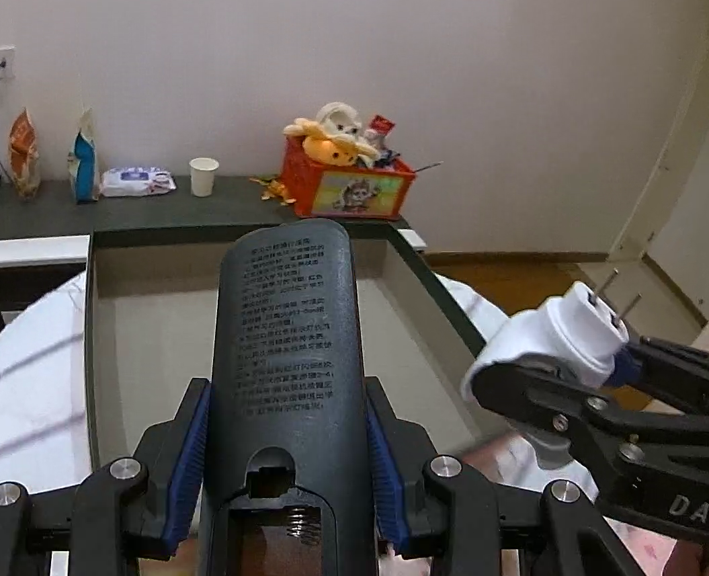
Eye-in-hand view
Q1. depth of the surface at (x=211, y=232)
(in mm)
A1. ~325 millimeters.

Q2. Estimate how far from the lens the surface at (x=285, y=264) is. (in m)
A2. ~0.136 meters.

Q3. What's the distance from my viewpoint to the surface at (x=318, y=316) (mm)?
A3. ~121 millimeters.

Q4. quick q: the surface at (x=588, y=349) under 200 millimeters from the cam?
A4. Yes.

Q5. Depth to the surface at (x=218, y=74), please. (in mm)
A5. ~954 millimeters.

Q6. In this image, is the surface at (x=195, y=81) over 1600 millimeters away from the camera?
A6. No.

